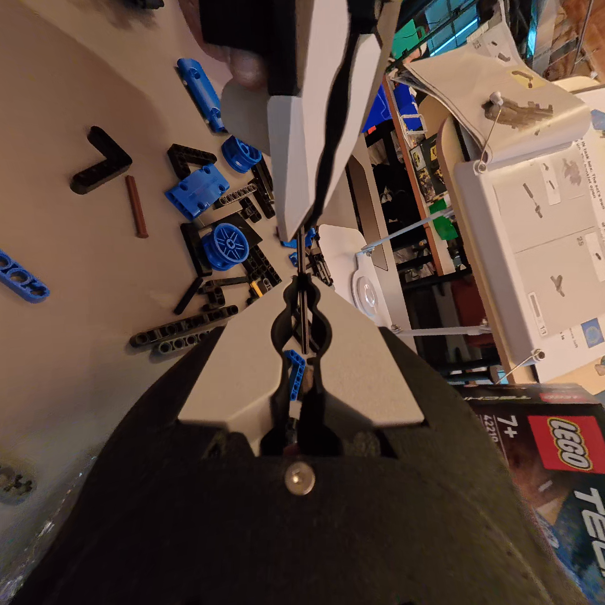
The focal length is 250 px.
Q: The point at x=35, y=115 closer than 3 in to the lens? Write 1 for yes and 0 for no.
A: 0
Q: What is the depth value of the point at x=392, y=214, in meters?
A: 2.234 m.
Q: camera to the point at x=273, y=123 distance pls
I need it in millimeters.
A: Close to 105 mm.
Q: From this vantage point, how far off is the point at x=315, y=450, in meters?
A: The camera is 0.211 m from the point at x=315, y=450.
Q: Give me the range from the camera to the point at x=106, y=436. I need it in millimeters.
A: It's roughly 121 mm from the lens.
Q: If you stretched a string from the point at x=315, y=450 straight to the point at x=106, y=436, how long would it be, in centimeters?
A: roughly 15.0 cm
